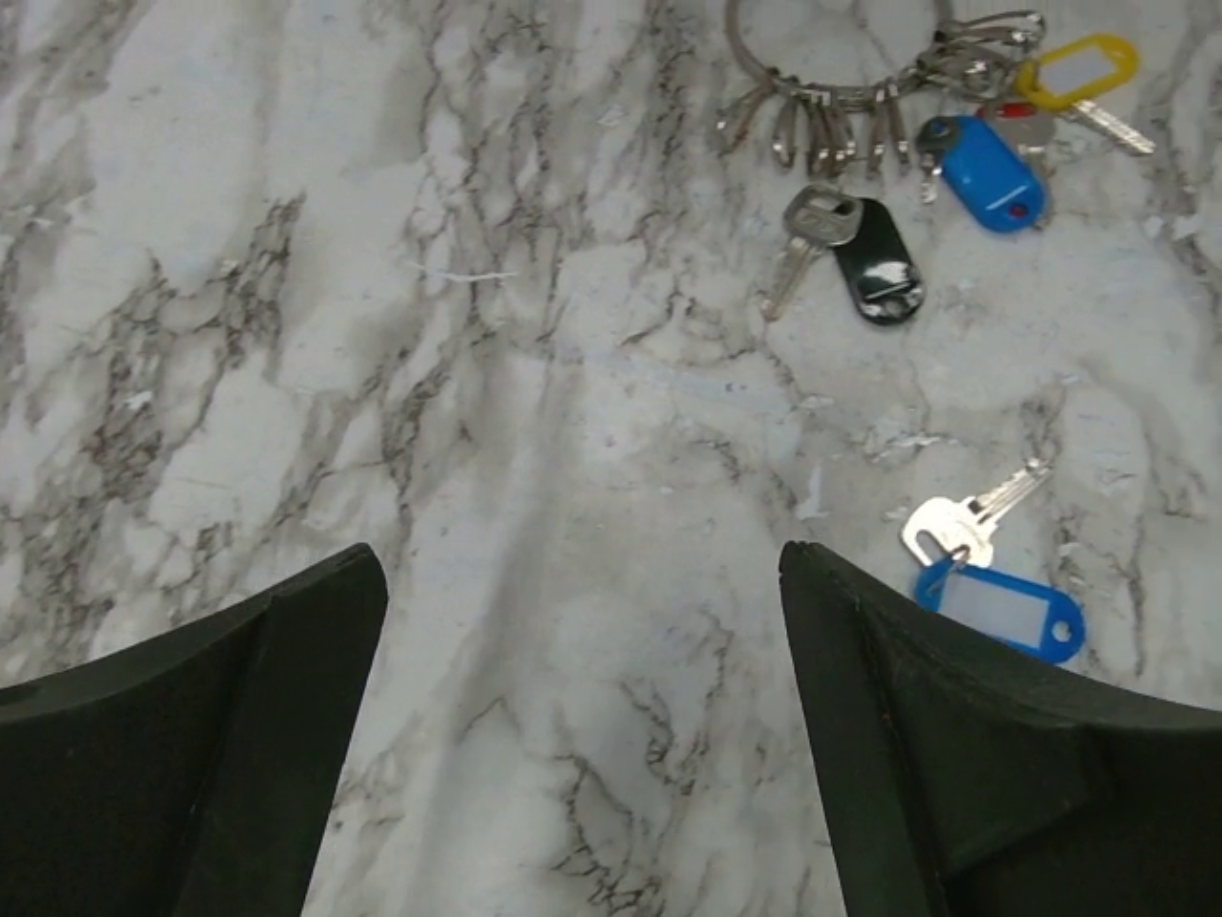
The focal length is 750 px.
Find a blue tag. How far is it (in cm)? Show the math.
Position in the image: (1028, 616)
Edges: (923, 569), (1083, 639)
Size in pixels = √((1083 − 923)² + (639 − 569)²) = 175 px
Physical size ≈ 4.8 cm
Distance = focal length × physical size ÷ size in pixels = 750 × 4.8 ÷ 175 = 20.6 cm
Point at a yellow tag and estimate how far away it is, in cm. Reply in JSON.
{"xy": [1093, 65], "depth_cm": 26.8}
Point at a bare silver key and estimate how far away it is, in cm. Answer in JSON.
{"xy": [821, 218], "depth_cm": 25.3}
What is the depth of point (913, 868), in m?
0.088
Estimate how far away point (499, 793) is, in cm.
20.8
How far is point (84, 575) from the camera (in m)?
0.232
